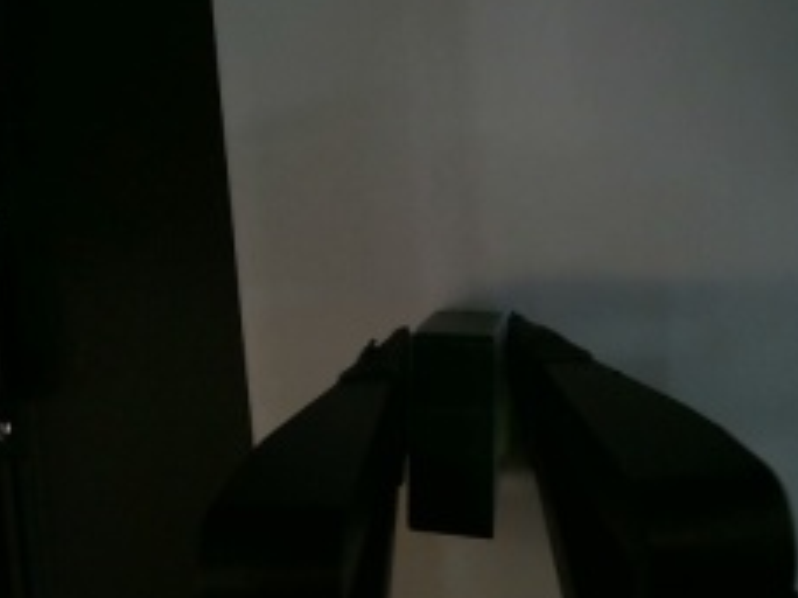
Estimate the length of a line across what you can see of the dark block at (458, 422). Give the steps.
Real size ≈ 1.9 cm
Opposite edges: (412, 419), (496, 425)
Apparent size = √((496 − 412)² + (425 − 419)²) = 84 px
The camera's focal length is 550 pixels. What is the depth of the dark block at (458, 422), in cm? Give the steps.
Distance from the camera = focal length × real size ÷ apparent size = 550 × 1.9 ÷ 84 = 12.4 cm
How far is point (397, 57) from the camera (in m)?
0.163
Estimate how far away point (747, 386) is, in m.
0.147
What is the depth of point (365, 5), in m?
0.164
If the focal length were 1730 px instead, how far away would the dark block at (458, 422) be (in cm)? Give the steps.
Distance from the camera = focal length × real size ÷ apparent size = 1730 × 1.9 ÷ 84 = 39.1 cm
